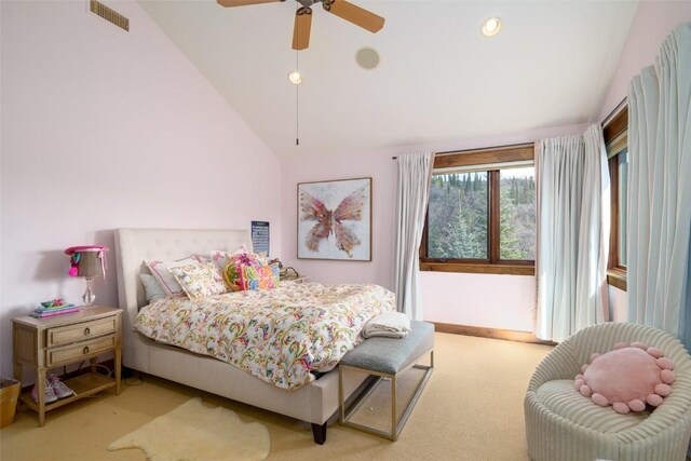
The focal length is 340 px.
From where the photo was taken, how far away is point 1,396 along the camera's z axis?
213 cm

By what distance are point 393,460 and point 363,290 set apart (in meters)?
1.33

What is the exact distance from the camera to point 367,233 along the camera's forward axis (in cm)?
451

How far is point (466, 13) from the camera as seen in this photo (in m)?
2.76

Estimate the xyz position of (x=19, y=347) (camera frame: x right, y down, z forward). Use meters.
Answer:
(-2.18, 0.78, 2.28)

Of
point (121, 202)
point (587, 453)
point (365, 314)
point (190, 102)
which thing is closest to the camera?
point (587, 453)

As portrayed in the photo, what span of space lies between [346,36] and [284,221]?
2741mm

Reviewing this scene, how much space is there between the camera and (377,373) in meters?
2.05

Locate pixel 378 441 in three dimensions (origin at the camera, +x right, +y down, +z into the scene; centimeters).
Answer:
(20, 126, 203)

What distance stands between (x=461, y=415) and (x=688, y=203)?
1.77m

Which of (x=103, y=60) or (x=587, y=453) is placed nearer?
(x=587, y=453)

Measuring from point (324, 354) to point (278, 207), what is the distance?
336 cm

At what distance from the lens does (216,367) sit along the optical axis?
233 centimetres

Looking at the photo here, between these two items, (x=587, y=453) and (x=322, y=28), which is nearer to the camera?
(x=587, y=453)

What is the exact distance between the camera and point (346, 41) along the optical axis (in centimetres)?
319

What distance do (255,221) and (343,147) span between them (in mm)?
1580

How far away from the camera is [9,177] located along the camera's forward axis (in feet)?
7.93

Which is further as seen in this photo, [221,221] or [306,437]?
[221,221]

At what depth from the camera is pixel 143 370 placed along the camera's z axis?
276cm

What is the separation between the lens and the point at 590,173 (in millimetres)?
3248

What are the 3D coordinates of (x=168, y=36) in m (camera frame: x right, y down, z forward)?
(-1.82, -2.01, 3.51)

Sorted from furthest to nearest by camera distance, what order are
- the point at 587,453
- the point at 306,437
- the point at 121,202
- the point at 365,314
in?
the point at 121,202
the point at 365,314
the point at 306,437
the point at 587,453

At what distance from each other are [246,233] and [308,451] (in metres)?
2.86
